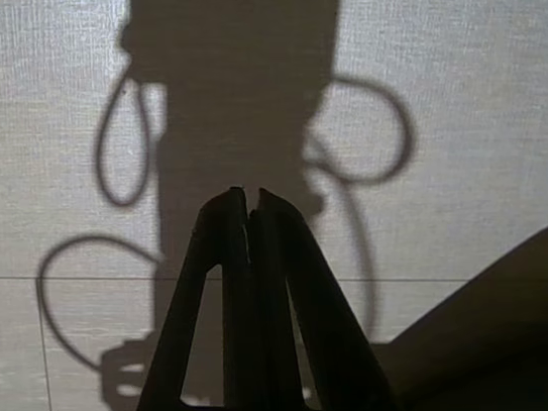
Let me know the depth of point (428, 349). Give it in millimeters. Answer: 514
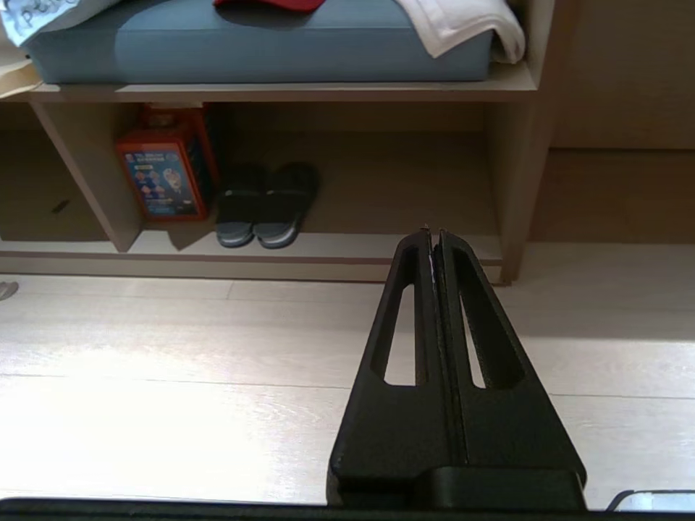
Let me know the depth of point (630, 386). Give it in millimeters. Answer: 777
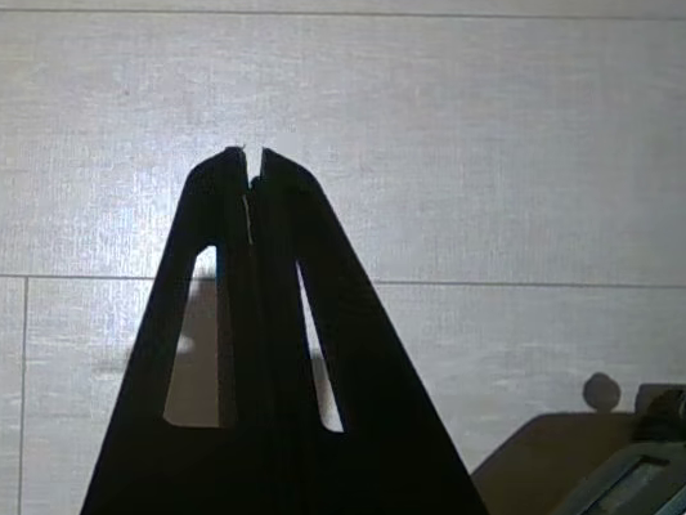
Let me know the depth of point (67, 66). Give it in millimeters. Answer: 588
